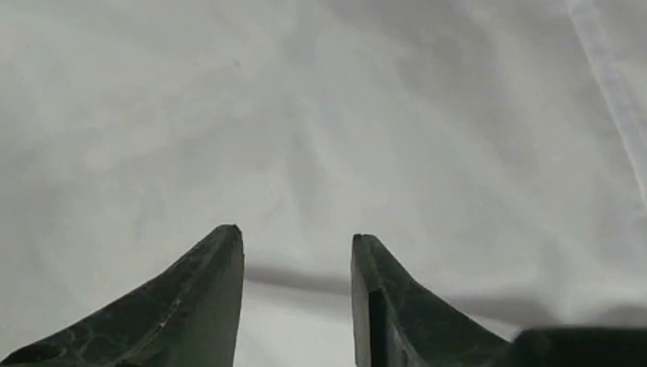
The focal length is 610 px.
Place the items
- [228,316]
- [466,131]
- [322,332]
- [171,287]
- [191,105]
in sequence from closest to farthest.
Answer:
[171,287]
[228,316]
[466,131]
[191,105]
[322,332]

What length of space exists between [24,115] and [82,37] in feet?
0.195

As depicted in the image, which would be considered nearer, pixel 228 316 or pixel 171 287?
pixel 171 287

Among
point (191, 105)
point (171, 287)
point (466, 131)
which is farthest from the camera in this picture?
point (191, 105)

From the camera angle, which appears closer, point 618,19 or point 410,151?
point 618,19

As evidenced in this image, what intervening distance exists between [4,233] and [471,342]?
329mm

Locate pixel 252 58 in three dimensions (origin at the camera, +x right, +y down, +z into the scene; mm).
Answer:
(-28, -50, 242)

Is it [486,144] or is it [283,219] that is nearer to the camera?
[486,144]

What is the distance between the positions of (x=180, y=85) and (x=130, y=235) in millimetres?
93

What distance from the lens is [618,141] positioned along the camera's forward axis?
21.9 centimetres

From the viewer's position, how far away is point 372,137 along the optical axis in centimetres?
24.1

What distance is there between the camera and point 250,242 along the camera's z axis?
0.936ft

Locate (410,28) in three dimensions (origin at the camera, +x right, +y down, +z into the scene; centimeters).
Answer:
(3.1, -5.5, 21.4)

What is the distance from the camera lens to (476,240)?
9.95 inches

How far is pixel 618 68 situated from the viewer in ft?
0.686

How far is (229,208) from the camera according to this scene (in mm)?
281

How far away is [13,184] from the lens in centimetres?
31.7

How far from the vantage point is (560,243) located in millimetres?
242

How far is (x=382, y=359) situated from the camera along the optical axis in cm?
9.3

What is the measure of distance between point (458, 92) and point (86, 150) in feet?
0.583

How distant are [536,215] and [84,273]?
241 mm

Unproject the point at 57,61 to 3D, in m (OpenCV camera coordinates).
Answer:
(-0.119, -0.055, 0.268)

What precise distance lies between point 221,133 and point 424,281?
0.111 metres
